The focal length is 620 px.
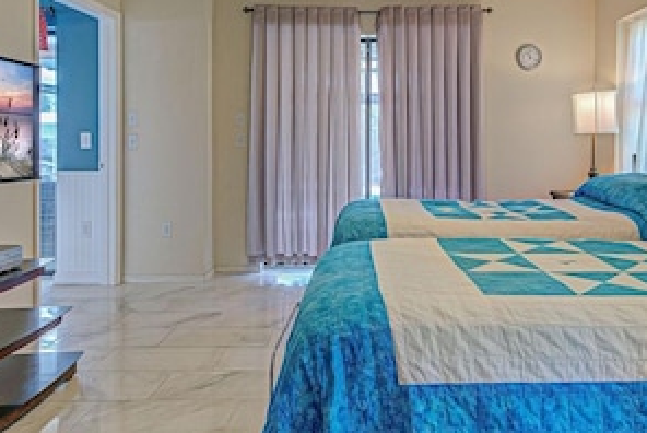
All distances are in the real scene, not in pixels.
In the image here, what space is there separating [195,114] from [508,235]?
10.1 feet

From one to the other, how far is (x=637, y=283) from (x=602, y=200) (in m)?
1.95

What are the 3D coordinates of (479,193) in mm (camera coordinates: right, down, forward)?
(1296, -190, 4949)

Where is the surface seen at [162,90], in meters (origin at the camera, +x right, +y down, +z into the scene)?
(-1.18, -0.97, 5.07)

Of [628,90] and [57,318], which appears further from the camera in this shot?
[628,90]

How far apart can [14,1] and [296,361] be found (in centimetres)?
325

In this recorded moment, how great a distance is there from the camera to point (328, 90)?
200 inches

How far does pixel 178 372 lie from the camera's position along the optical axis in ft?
10.3

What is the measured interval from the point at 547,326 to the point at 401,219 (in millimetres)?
1727

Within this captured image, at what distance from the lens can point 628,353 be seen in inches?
48.1

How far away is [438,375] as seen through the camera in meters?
1.26

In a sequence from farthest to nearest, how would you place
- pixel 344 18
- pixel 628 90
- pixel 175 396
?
1. pixel 344 18
2. pixel 628 90
3. pixel 175 396

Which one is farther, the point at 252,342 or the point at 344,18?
the point at 344,18

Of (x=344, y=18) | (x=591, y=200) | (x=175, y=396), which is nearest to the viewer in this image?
(x=175, y=396)

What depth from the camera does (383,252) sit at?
2131 millimetres

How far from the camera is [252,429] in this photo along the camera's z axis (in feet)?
8.11

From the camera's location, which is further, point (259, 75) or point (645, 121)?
point (259, 75)

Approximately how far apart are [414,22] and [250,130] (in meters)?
1.57

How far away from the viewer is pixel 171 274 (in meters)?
5.15

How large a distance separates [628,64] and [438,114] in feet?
4.92

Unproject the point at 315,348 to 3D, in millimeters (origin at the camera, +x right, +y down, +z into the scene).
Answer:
(-8, 274, 1308)

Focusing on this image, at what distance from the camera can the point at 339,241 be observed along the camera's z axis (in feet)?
9.70

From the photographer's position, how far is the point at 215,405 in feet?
8.96
